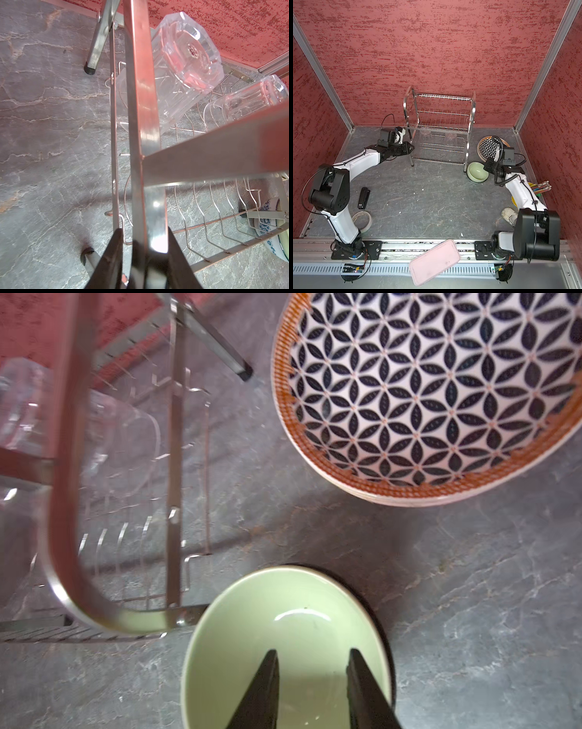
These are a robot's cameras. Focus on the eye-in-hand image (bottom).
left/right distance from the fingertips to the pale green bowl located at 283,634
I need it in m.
left 0.016
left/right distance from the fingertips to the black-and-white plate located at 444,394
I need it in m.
right 0.098
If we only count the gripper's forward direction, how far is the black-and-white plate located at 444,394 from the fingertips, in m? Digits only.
0.139
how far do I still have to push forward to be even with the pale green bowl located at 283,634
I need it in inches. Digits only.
2.7
